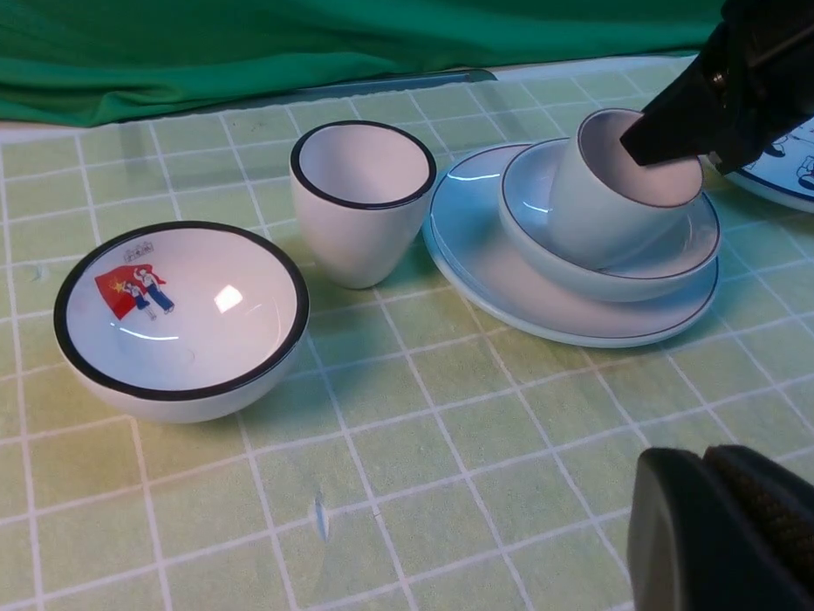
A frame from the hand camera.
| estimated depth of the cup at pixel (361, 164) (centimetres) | 44 |
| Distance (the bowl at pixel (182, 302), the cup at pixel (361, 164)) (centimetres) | 12 |
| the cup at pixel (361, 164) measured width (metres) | 0.07 |
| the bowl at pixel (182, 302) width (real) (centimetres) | 11 |
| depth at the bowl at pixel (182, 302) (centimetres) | 41 |
